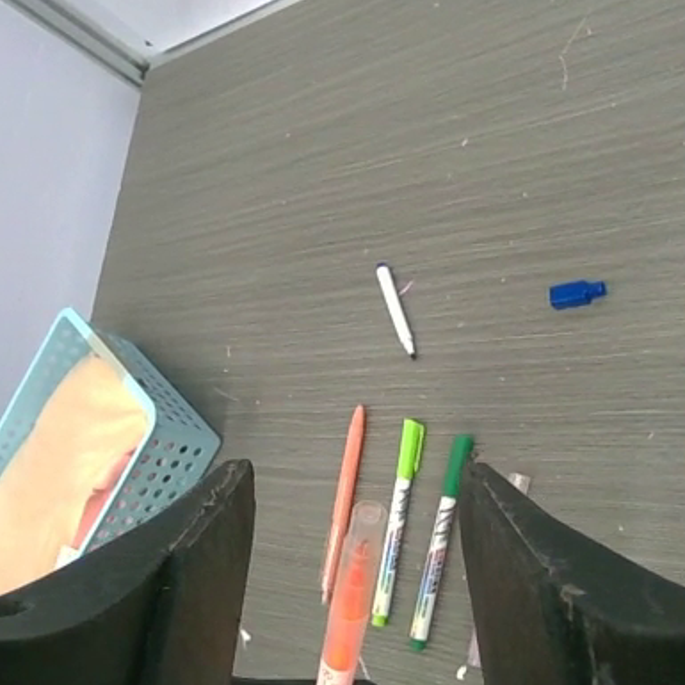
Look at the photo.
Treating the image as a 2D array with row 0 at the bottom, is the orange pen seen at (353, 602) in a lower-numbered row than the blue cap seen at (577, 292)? yes
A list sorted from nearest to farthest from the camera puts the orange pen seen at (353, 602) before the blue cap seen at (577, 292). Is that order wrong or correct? correct
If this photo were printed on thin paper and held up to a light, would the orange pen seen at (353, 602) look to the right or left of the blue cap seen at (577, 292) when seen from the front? left
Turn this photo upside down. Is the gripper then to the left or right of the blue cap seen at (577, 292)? right
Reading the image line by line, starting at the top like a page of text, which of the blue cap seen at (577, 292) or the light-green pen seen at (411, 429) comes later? the light-green pen
